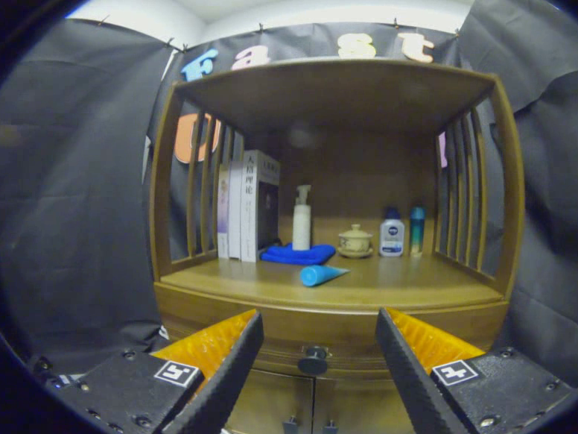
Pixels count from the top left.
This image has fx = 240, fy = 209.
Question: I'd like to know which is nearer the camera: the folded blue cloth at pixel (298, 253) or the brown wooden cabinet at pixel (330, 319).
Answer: The brown wooden cabinet

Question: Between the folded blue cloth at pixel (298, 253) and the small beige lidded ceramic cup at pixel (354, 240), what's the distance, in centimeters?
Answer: 13.8 cm

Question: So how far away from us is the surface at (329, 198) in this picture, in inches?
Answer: 24.7 in

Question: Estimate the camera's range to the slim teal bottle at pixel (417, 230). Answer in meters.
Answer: 0.552 m

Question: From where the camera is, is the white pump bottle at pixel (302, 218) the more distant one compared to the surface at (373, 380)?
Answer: Yes

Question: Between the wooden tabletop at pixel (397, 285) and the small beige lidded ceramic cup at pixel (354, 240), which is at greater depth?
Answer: The small beige lidded ceramic cup

